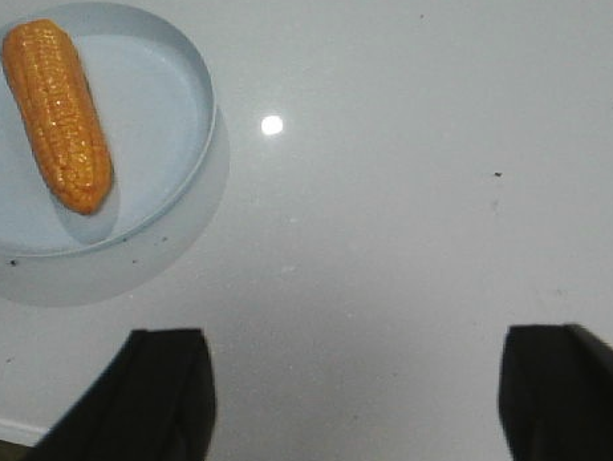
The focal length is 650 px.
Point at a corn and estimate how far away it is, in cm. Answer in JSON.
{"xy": [43, 68], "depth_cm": 39.6}
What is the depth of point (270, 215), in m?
0.399
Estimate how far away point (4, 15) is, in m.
0.473
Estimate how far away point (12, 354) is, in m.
0.367
